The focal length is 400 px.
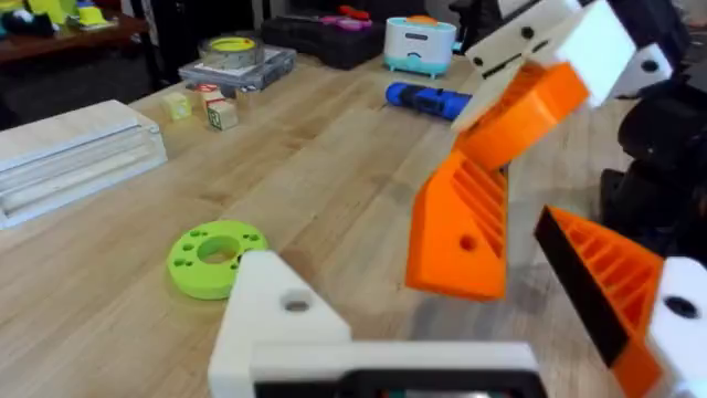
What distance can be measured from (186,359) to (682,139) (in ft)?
1.442

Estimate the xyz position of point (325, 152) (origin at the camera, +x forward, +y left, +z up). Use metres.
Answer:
(0.558, 0.035, 0.071)

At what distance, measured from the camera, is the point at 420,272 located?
16.3 cm

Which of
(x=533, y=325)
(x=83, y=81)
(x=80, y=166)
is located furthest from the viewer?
(x=83, y=81)

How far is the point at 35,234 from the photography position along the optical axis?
0.405m

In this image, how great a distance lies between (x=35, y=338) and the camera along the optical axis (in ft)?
1.031

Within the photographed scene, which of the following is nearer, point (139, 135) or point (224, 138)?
point (139, 135)

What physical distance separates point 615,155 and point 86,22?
1.585 m

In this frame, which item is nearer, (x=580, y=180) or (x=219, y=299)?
(x=219, y=299)

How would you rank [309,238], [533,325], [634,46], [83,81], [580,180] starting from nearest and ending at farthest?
1. [634,46]
2. [533,325]
3. [309,238]
4. [580,180]
5. [83,81]

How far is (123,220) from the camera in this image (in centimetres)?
42.8

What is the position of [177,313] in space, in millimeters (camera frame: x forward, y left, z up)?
(338, 146, -93)

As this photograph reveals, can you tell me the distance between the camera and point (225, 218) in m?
0.436

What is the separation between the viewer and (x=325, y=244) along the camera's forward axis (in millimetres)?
411

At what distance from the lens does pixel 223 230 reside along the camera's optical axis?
0.394 meters

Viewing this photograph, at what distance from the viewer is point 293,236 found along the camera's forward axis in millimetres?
420

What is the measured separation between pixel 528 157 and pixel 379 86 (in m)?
0.313

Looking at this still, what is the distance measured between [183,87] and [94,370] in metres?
0.538

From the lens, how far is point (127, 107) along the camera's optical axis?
0.522 m

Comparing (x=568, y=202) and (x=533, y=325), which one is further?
(x=568, y=202)

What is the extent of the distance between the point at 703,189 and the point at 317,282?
35.1cm

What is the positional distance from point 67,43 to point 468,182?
150.6cm

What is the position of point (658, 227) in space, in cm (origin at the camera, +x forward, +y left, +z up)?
(39.9, -30.7, -2.4)
